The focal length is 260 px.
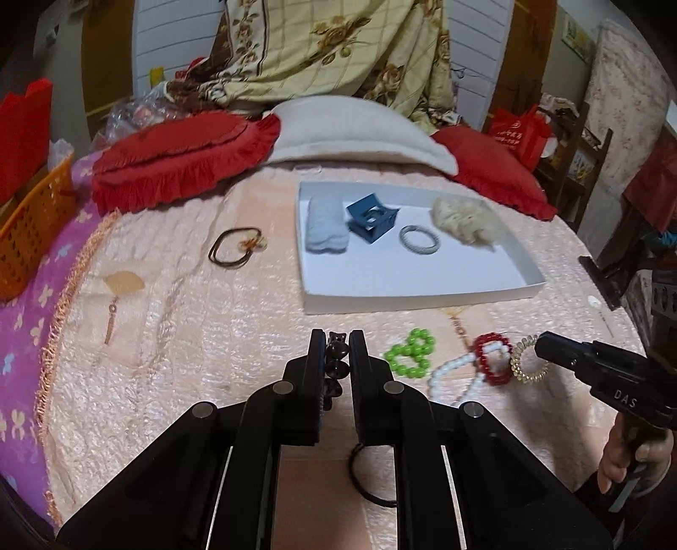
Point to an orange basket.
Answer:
(34, 220)

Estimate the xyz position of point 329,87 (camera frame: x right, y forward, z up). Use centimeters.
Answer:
(-1.8, 69.5, 62.6)

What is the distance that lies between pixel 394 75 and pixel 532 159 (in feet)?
2.451

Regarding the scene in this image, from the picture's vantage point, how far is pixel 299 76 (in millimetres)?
730

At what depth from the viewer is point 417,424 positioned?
0.202 ft

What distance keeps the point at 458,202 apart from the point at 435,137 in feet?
1.251

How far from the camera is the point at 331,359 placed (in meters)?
0.124

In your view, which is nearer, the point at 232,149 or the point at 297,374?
the point at 297,374

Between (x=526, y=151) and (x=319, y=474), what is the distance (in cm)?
135.9

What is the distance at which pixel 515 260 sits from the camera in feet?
1.134

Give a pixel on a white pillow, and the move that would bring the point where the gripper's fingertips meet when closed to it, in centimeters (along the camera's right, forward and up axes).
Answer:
[360, 131], offset (4.8, 30.5, 30.8)

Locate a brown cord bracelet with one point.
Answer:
(235, 248)

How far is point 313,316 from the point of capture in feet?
0.810

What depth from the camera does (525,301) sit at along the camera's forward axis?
11.69 inches

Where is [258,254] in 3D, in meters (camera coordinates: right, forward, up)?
(-0.089, 0.294, 0.026)

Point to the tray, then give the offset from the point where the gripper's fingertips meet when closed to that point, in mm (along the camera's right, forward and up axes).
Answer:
[423,301], offset (90, 122, 11)

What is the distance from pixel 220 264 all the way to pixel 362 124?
37.3cm

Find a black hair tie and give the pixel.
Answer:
(368,482)

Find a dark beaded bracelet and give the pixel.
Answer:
[337, 360]

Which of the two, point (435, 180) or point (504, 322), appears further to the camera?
point (435, 180)

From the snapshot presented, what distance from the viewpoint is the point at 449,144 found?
571 mm

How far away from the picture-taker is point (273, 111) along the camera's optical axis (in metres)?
0.513

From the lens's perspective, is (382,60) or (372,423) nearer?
(372,423)
